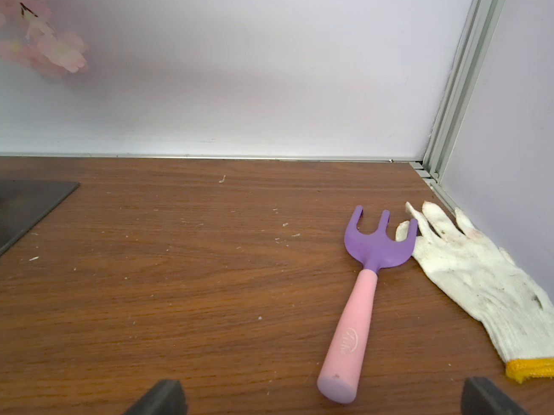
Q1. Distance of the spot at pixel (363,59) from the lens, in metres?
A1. about 0.446 metres

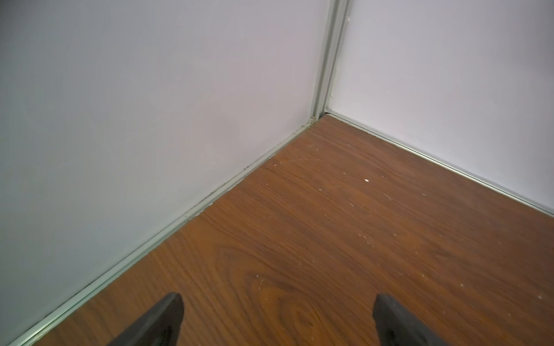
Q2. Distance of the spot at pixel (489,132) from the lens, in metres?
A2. about 0.338 metres

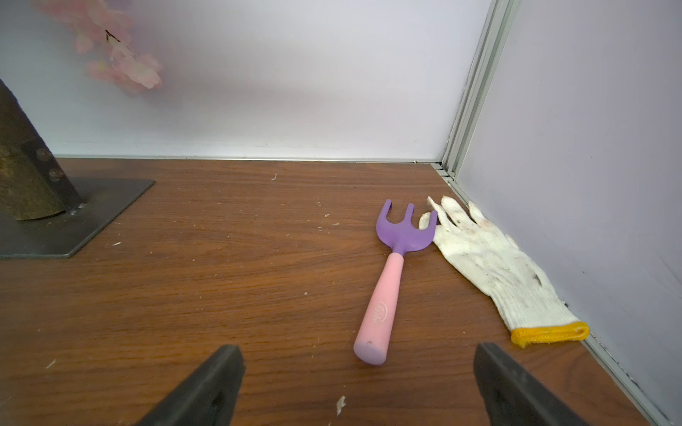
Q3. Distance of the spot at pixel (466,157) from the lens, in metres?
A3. about 0.515 metres

